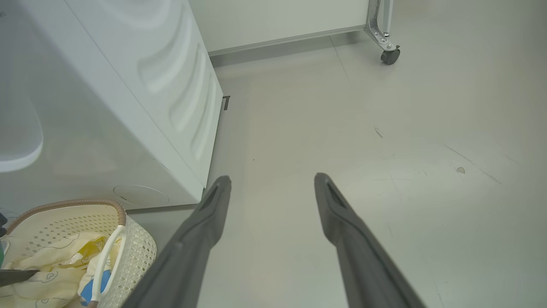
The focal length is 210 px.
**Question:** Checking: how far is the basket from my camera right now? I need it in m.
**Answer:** 0.384 m

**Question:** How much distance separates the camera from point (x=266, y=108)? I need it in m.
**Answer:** 0.712 m

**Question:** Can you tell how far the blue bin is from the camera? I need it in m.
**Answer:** no blue bin in view

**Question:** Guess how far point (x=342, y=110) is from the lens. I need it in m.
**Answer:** 0.651 m

